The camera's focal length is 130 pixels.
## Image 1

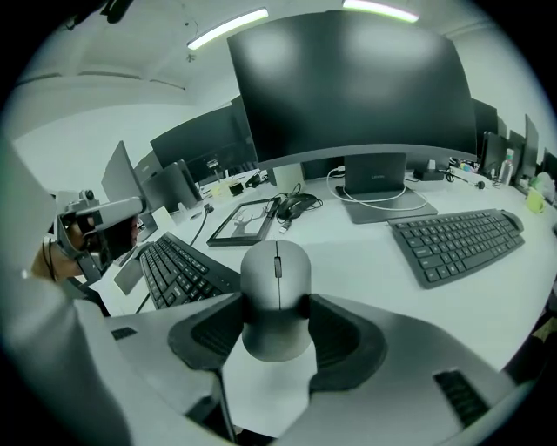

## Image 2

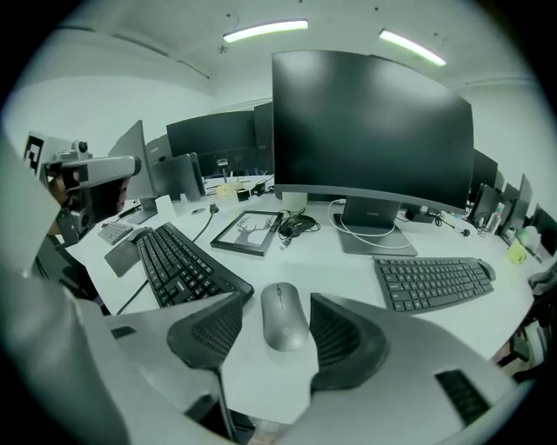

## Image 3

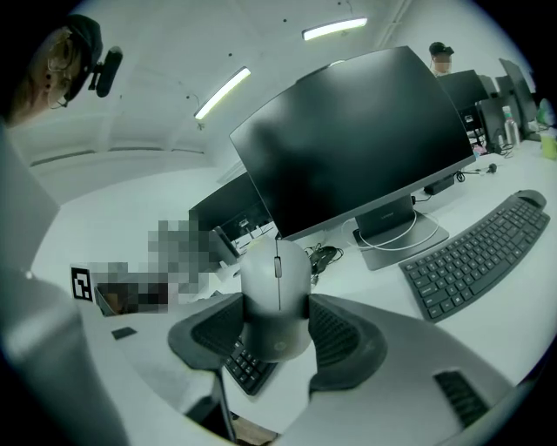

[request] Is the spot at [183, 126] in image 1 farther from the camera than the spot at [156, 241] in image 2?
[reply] yes
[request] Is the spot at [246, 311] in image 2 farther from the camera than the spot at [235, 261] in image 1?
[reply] no
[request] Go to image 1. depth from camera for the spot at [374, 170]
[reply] 27.0 cm
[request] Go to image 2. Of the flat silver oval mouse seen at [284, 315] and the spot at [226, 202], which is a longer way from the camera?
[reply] the spot at [226, 202]
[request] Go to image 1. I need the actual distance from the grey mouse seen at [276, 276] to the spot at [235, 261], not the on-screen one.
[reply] 16.8 cm
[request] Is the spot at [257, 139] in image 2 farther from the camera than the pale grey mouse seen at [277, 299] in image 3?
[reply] yes
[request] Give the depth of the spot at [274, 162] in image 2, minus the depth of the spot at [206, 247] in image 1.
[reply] -4.2 cm
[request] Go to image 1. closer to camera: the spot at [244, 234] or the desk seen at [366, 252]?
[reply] the desk seen at [366, 252]
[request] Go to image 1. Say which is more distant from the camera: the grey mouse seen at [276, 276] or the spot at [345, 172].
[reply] the spot at [345, 172]
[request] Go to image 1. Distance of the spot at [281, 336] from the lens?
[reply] 8.3 cm
